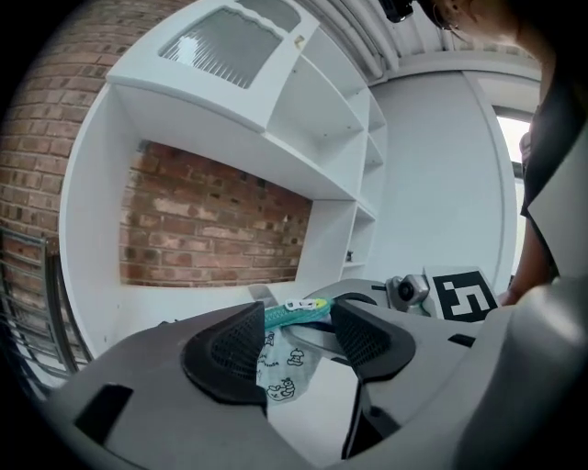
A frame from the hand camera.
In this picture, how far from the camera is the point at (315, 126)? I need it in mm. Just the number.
534
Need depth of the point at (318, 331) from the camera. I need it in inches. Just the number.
4.0
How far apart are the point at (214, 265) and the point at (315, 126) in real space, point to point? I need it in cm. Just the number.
73.7
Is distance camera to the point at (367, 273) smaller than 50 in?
yes
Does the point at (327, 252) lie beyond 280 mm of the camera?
yes
